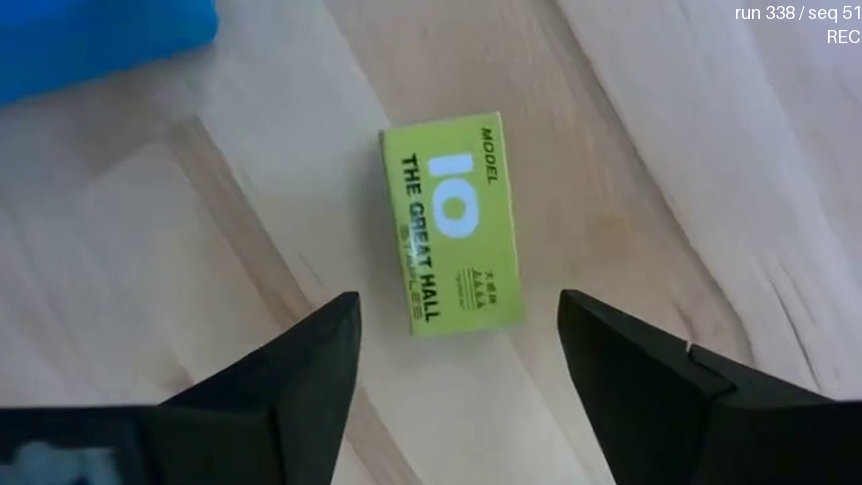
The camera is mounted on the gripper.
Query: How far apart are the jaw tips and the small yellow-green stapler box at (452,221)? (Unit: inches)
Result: 0.9 inches
